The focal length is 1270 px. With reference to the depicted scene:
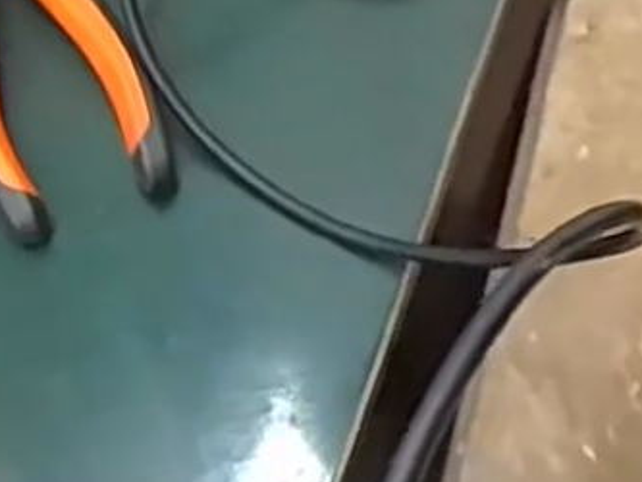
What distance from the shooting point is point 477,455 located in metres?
0.368

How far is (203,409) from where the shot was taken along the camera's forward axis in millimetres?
355

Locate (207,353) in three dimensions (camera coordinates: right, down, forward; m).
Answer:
(-0.032, 0.032, 0.363)

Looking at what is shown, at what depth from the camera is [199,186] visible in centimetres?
39.2

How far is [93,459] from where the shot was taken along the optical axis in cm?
34.8

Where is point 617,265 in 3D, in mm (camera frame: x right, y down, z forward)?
(86, 6, 389)

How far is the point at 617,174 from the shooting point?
404 millimetres

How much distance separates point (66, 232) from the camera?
37.9cm

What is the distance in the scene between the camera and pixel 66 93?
1.305 feet

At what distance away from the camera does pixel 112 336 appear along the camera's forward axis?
36.2 centimetres

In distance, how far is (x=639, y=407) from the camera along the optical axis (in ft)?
1.223

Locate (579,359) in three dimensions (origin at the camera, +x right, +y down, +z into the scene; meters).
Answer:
(0.073, 0.033, 0.380)

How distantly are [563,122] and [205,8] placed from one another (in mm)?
120
